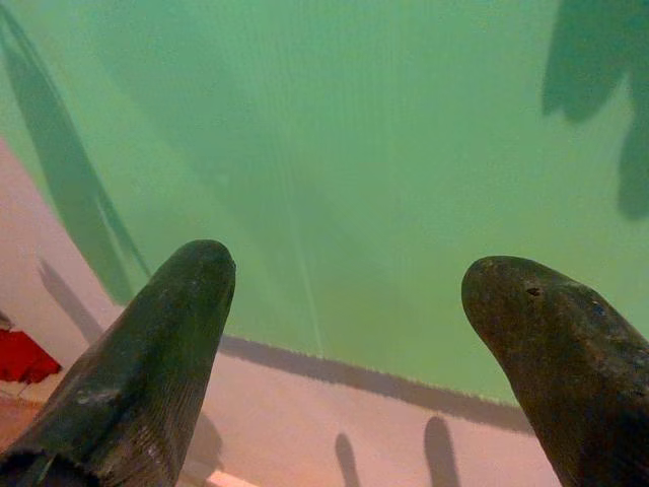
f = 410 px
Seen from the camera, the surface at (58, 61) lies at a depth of 153 millimeters.
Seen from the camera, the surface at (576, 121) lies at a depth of 104 millimeters.
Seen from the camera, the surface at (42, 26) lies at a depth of 146 millimeters.
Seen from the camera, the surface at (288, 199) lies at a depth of 159 millimeters.
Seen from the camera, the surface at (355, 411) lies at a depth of 283 millimeters.
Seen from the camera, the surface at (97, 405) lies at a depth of 53 millimeters.
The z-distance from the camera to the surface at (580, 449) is 66 millimeters.
